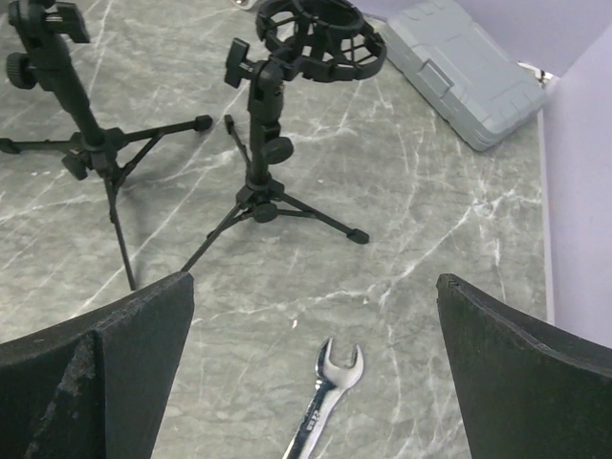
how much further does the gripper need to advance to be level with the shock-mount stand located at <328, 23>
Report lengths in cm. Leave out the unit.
19.8
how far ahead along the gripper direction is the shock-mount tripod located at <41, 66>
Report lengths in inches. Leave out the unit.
5.9
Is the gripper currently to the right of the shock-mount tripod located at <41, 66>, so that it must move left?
yes
